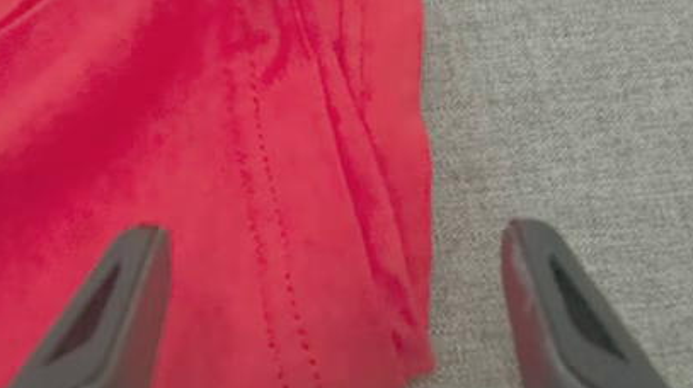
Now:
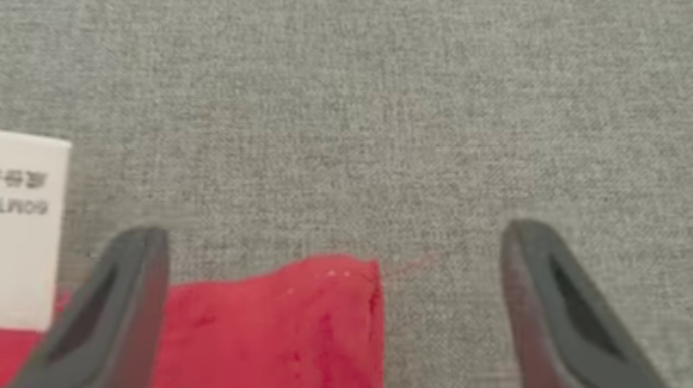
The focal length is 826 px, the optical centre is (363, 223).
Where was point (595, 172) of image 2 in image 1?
out of view
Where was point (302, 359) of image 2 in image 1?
out of view
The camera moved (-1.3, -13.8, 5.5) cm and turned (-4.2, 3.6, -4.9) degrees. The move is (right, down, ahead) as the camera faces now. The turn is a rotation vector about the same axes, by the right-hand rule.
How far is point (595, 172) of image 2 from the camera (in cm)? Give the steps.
Match in image 1: out of view, so can't triangulate
Depth by eye ≈ 16.3 cm
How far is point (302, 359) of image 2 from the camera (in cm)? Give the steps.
Match in image 1: out of view, so can't triangulate
Depth by eye ≈ 14.0 cm
